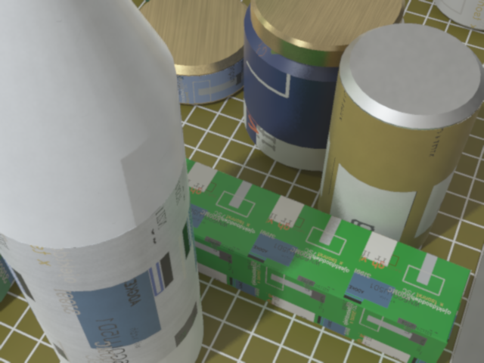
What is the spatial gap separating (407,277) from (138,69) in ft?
0.652

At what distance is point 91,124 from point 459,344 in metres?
1.211

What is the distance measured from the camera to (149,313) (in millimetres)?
277

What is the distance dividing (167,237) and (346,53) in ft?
0.424

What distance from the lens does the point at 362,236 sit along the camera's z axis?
356 millimetres

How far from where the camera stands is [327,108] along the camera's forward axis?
14.84 inches

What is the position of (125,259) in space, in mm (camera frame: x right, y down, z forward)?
(-40, 27, 238)

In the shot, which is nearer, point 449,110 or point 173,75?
point 173,75

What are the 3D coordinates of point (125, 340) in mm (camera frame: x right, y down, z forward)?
(-48, 65, 286)

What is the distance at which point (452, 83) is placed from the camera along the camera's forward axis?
1.000 feet

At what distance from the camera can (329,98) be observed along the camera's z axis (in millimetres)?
371

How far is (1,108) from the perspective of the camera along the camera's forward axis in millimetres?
183

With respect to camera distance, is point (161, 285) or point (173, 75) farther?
point (161, 285)

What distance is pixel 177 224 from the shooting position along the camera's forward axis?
25.3 centimetres

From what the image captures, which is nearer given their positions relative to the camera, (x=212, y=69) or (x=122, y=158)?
(x=122, y=158)

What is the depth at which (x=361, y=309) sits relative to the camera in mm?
335

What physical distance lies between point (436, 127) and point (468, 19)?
0.233 metres
